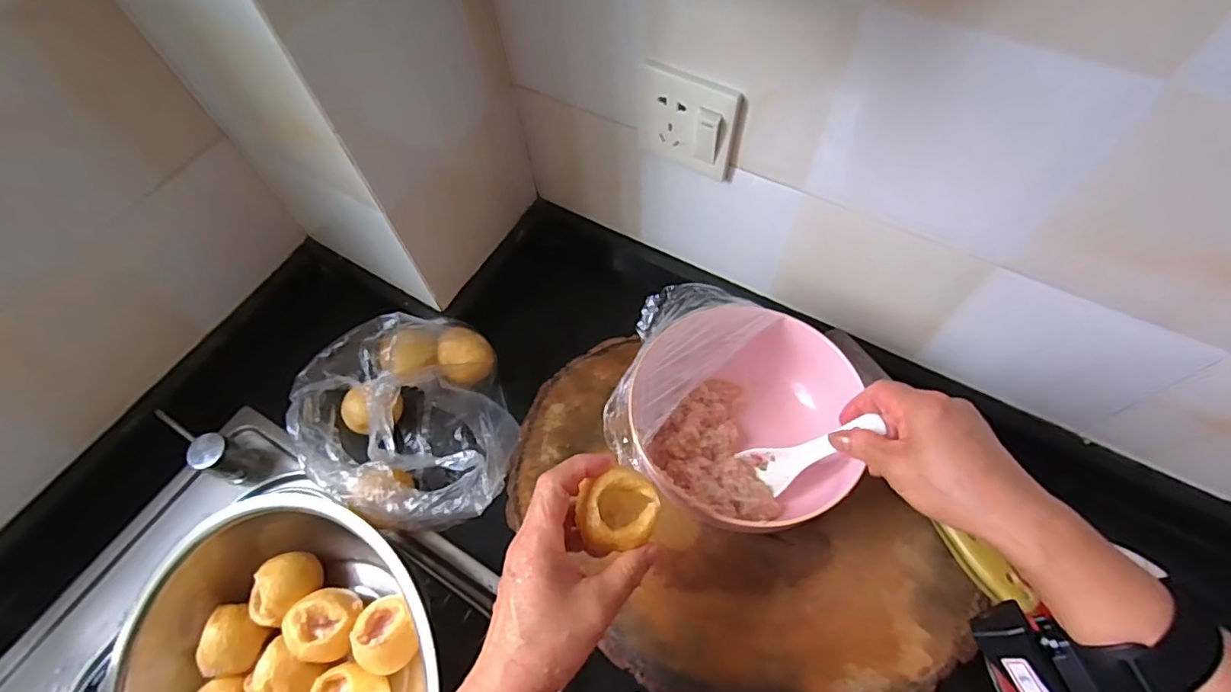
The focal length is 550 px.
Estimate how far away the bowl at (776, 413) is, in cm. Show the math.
Edges: (612, 395), (860, 393)
True size ≈ 20.6 cm
Size in pixels = sqrt((860 - 612)^2 + (395 - 393)^2) = 248 px
Depth = focal length * true size / size in pixels = 550 * 20.6 / 248 = 45.7 cm
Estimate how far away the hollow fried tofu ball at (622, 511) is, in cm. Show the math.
Edges: (617, 465), (617, 552)
True size ≈ 5.4 cm
Size in pixels = 552 - 465 = 87 px
Depth = focal length * true size / size in pixels = 550 * 5.4 / 87 = 34.1 cm
